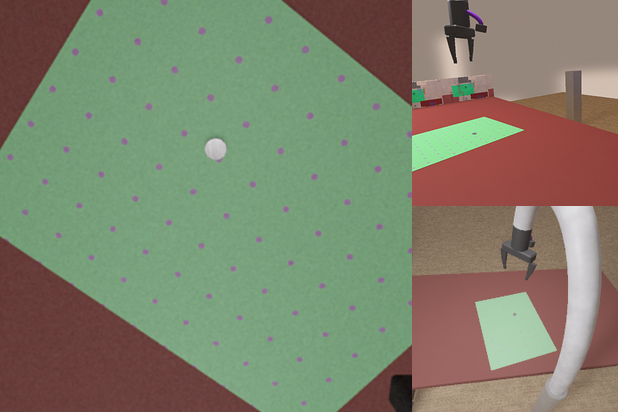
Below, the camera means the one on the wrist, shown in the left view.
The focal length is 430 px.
the coin lateral side vs the fingertips: Right
the coin along-axis distance ahead of gripper: 0.270 m
